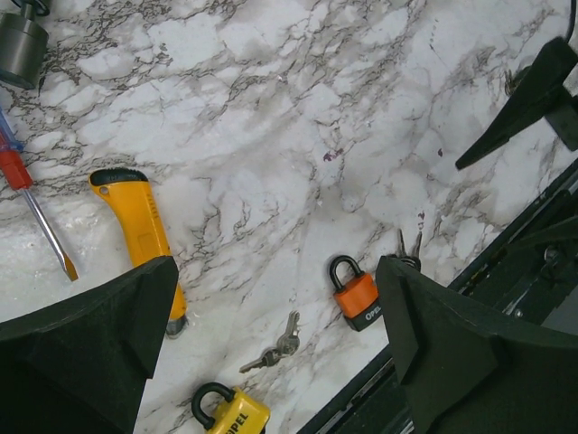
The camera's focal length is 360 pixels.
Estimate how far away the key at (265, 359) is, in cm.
31.9
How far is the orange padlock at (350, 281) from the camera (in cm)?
35.5
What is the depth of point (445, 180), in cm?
41.8
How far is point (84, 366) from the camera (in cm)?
8.5
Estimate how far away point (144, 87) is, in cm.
28.6
